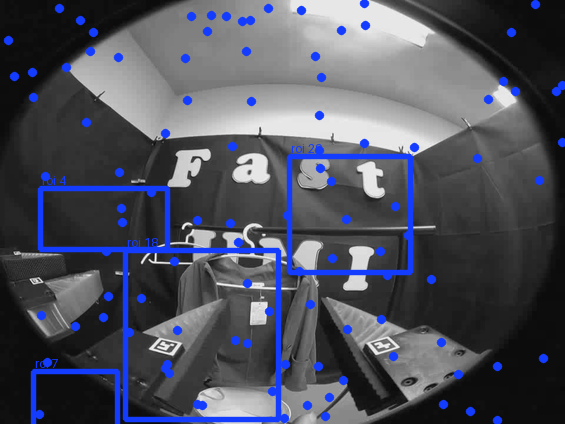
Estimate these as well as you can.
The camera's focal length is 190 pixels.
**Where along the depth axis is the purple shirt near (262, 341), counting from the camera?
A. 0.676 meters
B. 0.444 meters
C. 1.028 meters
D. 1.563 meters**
B

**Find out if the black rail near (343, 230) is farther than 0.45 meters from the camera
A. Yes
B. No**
B

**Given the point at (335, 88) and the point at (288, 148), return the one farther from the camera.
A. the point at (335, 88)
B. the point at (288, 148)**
A

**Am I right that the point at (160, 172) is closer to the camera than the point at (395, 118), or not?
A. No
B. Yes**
B

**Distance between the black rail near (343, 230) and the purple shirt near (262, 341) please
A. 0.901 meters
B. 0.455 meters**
B

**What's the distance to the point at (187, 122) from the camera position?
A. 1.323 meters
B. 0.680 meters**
A

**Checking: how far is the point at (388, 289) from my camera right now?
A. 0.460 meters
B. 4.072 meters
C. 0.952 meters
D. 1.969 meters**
C

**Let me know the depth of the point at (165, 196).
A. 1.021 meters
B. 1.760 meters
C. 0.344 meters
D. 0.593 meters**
A

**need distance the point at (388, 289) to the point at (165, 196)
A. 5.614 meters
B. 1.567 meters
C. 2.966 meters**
B

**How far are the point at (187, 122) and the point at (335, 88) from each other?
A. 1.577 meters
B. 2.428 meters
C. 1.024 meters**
A

